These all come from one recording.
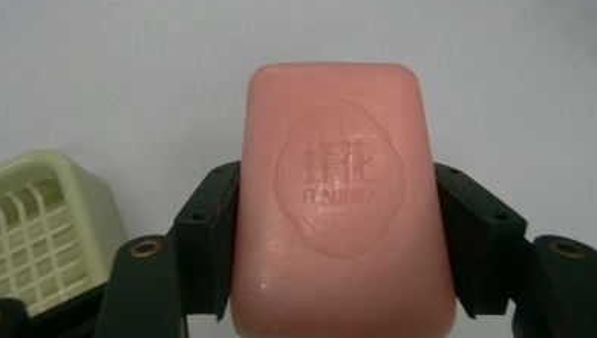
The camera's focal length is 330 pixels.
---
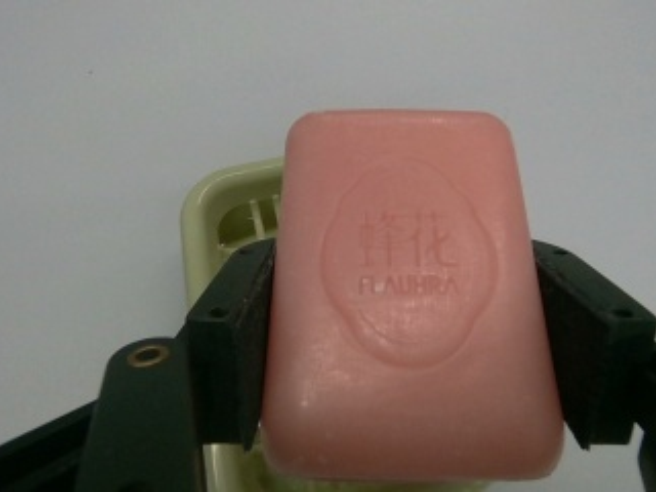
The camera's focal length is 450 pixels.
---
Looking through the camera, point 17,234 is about 18.8 centimeters away.
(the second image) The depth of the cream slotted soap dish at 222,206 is 16.2 centimeters.
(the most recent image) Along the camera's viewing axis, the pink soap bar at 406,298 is 7.9 centimeters out.
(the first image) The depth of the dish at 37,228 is 15.2 centimeters.
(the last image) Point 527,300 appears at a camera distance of 7.9 centimeters.
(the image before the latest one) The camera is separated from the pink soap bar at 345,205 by 8.0 centimeters.
